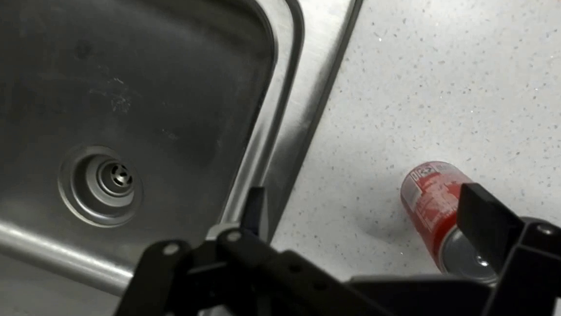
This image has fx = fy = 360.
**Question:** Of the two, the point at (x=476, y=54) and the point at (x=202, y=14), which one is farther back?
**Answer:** My answer is the point at (x=202, y=14).

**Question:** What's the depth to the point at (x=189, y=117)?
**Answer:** Close to 17.8 in.

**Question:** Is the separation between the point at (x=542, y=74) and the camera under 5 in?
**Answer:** No

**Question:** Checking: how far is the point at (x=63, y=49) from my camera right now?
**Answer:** Estimated at 17.5 in.

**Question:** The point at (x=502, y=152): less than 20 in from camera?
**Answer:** Yes

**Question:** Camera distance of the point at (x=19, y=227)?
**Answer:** The camera is 20.3 in from the point at (x=19, y=227).

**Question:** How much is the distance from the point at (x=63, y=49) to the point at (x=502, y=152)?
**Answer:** About 19.4 in.

